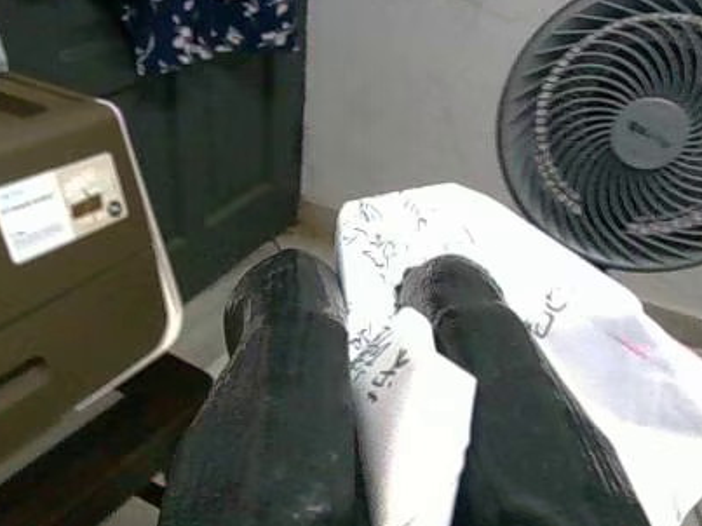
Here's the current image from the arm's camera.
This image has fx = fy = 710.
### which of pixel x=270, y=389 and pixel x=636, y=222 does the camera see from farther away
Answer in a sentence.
Pixel x=636, y=222 is farther.

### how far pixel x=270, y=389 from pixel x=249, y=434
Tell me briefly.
Best guess: 0.5 cm.

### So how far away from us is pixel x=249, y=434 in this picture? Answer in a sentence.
I'd estimate 5.9 cm.

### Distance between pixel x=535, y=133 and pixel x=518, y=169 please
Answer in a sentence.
It's about 3.8 cm.

